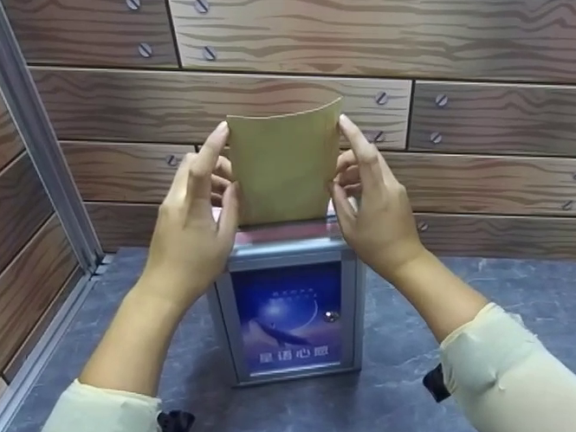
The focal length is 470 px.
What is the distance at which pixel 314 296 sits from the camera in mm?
603

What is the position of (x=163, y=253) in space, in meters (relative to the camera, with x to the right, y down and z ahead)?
(-0.111, 0.035, 0.451)

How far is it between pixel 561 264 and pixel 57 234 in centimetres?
95.1

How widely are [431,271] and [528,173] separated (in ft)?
1.433

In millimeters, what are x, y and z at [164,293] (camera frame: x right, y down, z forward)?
(-110, 70, 444)

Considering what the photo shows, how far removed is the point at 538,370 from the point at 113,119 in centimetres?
73.3

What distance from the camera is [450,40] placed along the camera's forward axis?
660mm

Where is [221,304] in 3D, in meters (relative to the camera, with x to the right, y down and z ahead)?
(-0.080, 0.110, 0.598)

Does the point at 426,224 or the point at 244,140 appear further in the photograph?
the point at 426,224

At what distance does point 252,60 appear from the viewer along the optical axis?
72.0 cm

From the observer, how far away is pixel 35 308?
871 mm

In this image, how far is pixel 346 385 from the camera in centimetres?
69.5

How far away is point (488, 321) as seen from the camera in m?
0.409

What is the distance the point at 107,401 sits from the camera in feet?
1.340

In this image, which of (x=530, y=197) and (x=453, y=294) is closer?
(x=453, y=294)

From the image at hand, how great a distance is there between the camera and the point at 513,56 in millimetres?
660

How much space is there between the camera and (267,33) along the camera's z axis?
695 mm

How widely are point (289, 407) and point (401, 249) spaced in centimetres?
33.7

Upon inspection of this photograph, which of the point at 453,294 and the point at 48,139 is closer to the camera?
the point at 453,294

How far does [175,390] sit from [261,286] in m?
0.250

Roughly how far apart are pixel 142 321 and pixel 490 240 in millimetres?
669
